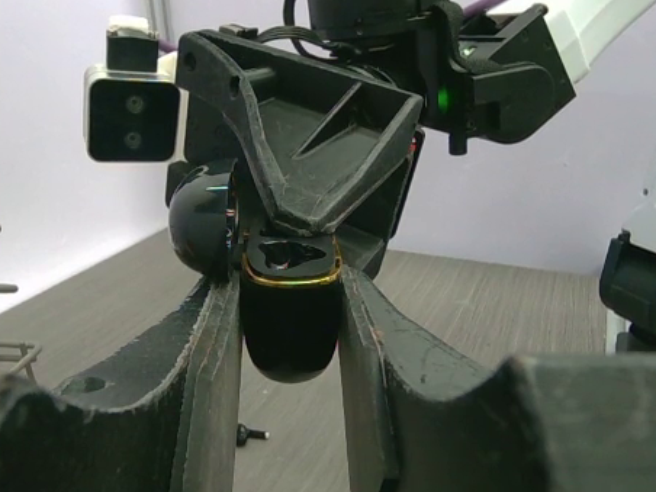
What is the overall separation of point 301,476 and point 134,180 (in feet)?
2.158

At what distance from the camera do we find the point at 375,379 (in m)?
0.079

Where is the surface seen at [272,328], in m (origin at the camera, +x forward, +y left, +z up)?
(0.130, 0.013, -0.019)

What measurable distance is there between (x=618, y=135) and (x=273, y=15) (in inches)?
20.28

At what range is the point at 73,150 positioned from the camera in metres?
0.833

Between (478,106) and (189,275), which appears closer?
(478,106)

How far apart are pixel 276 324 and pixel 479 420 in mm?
90

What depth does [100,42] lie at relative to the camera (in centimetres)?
84.8

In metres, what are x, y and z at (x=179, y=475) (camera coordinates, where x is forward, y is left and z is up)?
(0.068, 0.018, -0.027)

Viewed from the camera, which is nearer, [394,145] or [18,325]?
[394,145]

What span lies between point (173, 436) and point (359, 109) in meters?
0.156

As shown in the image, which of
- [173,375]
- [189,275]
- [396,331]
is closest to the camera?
[173,375]

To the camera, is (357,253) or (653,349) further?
(653,349)

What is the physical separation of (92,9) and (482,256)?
693mm

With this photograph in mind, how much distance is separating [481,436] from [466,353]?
1.923 feet

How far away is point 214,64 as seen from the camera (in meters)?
0.207

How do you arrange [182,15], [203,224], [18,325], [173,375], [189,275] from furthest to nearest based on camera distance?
[182,15]
[189,275]
[18,325]
[203,224]
[173,375]

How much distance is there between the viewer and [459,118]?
29.9cm

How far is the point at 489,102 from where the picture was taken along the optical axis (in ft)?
0.965

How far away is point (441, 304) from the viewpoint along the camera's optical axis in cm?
70.5

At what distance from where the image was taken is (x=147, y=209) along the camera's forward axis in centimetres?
99.7

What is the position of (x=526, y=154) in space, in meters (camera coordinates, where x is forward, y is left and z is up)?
(0.775, -0.268, 0.124)

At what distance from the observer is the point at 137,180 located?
37.97 inches
